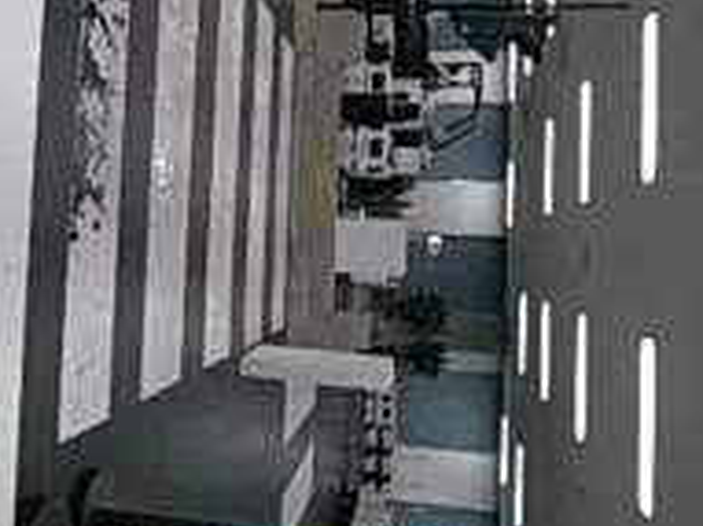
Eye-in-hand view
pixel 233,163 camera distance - 4.44 m
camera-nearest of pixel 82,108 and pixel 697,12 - pixel 82,108
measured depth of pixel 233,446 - 4.77 m
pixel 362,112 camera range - 9.29 m
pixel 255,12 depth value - 4.86 m
